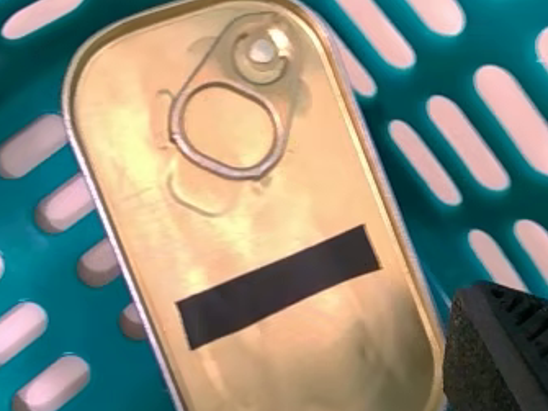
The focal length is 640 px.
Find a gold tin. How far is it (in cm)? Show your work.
Pixel: (229, 161)
Endpoints: (131, 292), (387, 193)
Span in pixels = √((387 - 131)² + (292 - 193)²) = 274 px
True span ≈ 5.7 cm
Distance from the camera = focal length × true span / span in pixels = 640 × 5.7 / 274 = 13.3 cm
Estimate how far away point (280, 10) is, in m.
0.132
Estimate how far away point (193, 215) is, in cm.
12.8
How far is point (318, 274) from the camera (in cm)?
13.2
